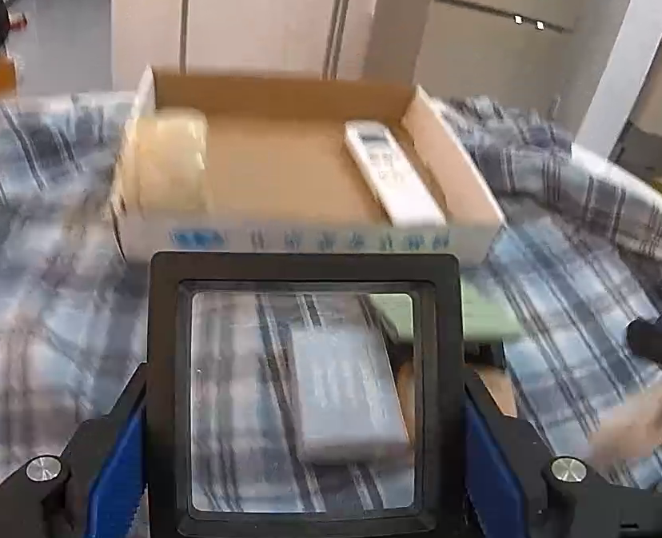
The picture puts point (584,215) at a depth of 38 cm.
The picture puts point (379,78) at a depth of 158 cm.
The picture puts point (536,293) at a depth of 32 cm.
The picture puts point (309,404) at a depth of 21 cm.
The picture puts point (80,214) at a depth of 29 cm.
